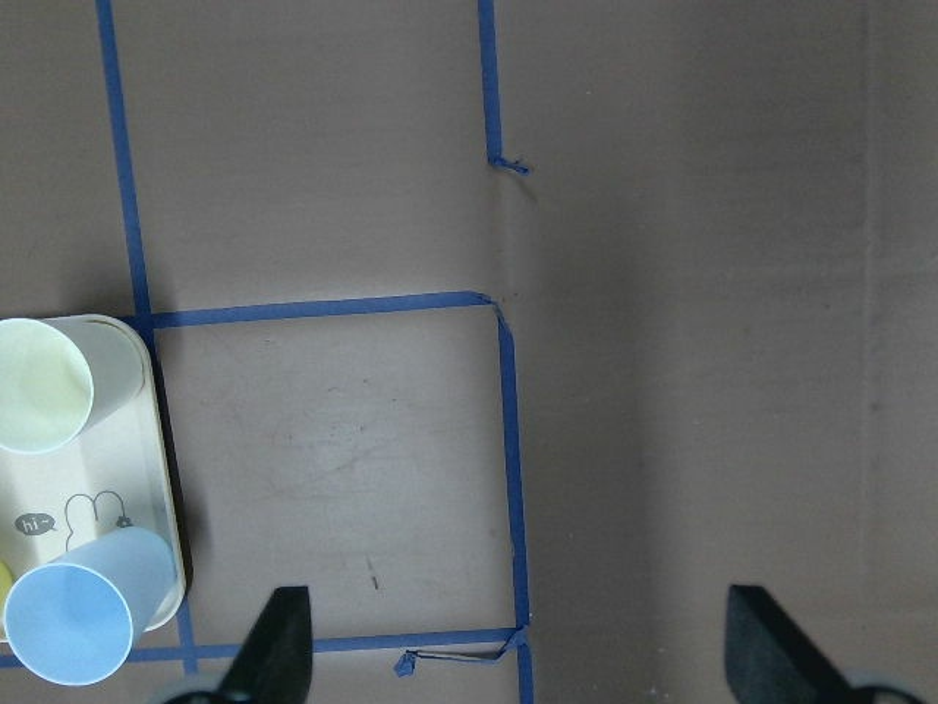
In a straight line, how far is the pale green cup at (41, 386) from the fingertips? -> 42.4 cm
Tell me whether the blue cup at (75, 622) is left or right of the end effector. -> left
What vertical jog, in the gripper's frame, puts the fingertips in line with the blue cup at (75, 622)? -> 14.5 cm down
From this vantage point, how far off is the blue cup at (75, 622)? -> 43.7 cm
